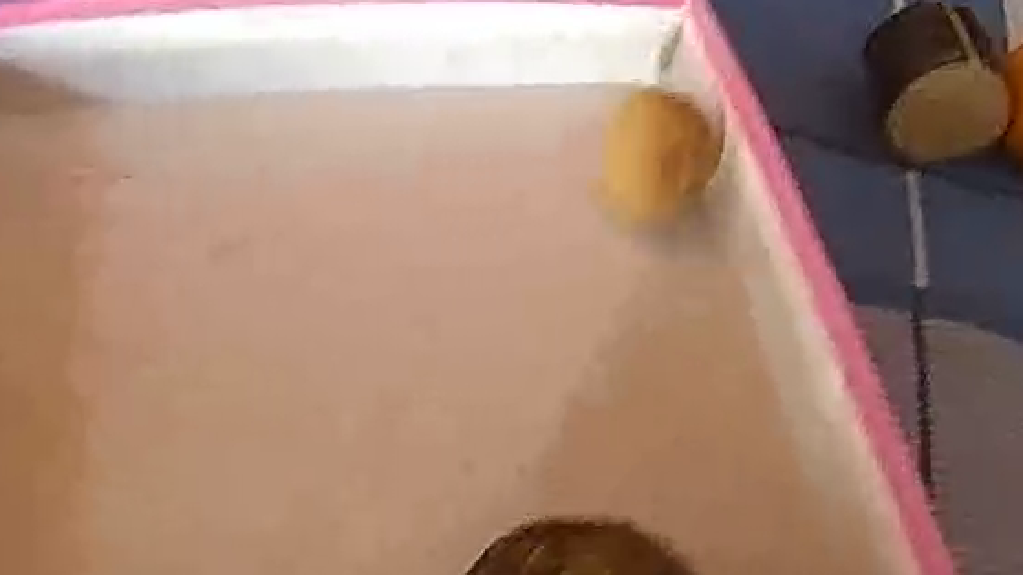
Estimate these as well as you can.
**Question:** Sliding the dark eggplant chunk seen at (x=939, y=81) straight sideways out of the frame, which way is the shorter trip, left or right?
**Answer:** right

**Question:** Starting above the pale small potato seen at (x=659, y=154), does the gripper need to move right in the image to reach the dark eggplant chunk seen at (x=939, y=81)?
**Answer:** yes

